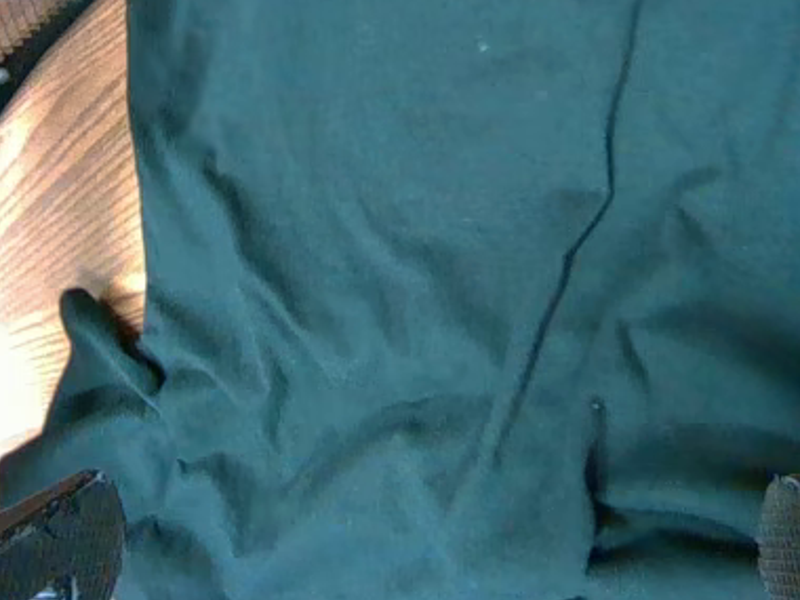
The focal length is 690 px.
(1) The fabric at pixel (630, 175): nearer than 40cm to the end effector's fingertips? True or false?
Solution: true
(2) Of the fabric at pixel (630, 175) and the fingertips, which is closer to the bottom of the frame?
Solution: the fingertips
